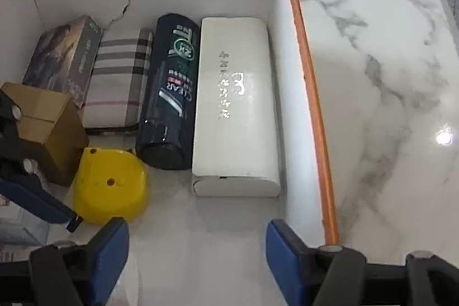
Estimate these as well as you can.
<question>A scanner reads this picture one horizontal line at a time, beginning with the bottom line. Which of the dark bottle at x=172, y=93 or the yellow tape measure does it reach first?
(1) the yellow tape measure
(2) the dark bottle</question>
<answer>(1)</answer>
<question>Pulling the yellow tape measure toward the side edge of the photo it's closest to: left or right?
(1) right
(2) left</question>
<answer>(2)</answer>
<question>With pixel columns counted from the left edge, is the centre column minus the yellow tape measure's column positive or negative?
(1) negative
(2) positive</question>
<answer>(2)</answer>
